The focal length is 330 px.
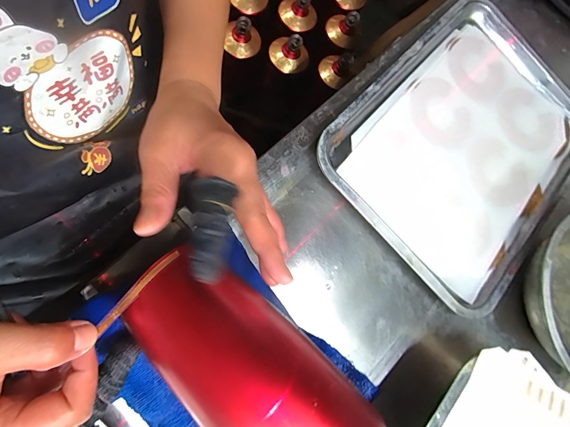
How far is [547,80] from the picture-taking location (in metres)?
0.470

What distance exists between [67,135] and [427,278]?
35.0cm

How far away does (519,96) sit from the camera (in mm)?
458

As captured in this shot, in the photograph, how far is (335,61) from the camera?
0.620 meters

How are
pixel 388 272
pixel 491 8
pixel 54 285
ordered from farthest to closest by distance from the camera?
1. pixel 491 8
2. pixel 388 272
3. pixel 54 285

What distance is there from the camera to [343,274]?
0.345 meters

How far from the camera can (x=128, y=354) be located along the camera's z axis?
0.209 meters

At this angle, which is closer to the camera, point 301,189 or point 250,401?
point 250,401

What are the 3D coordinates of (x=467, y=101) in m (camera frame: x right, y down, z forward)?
(0.221, -0.137, 0.427)

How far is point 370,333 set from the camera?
348mm

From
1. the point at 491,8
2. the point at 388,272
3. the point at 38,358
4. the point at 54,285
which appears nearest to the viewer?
the point at 38,358

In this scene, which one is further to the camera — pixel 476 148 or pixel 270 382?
pixel 476 148

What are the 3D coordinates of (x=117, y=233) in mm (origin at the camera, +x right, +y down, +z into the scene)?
(-176, 21, 330)

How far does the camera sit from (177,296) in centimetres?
20.6

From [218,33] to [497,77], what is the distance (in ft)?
1.215

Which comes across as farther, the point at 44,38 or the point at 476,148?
the point at 476,148

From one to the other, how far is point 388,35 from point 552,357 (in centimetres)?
108.0

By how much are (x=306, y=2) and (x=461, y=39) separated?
0.300 meters

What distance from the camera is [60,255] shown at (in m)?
0.299

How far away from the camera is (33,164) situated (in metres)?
0.202

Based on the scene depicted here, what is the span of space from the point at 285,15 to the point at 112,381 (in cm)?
66.4

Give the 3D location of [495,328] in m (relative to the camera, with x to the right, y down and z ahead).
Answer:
(0.230, 0.127, 0.391)

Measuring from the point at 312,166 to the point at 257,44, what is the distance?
0.358 metres
